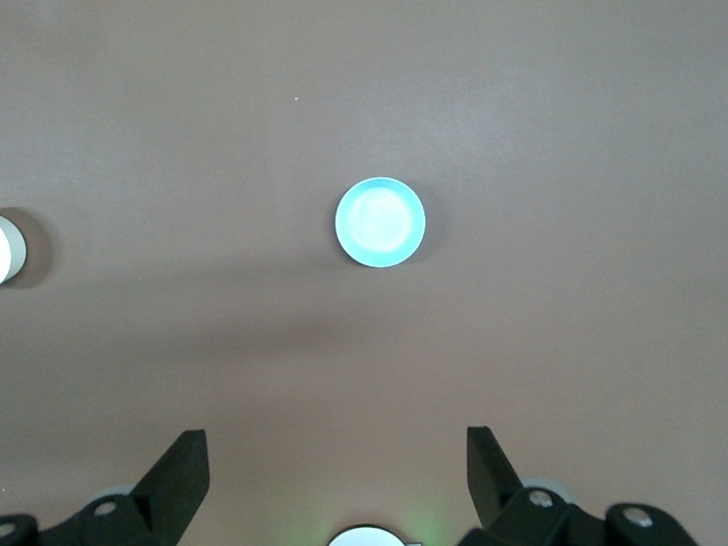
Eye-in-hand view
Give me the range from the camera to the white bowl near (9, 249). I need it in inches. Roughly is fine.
Maybe 23 inches.
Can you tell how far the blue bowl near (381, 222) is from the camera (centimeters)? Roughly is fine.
That's 61 centimeters.
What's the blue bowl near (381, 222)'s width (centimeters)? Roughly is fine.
12 centimeters wide.
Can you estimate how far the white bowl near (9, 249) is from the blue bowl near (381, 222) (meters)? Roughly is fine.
Best guess: 0.51 meters.
